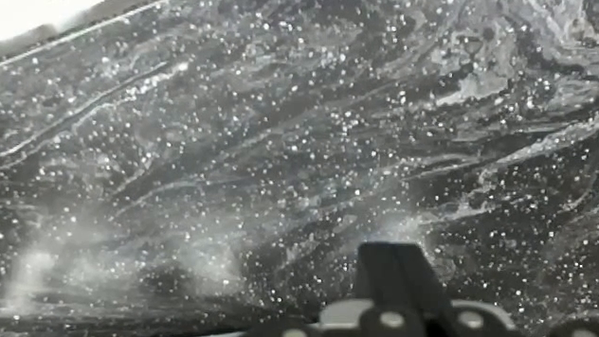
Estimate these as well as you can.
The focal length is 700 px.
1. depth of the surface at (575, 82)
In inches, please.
Somewhere near 11.5 in.
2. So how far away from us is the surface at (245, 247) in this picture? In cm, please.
31.7 cm or so.
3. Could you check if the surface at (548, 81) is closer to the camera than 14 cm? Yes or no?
No.
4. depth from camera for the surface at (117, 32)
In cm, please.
Roughly 26.6 cm.
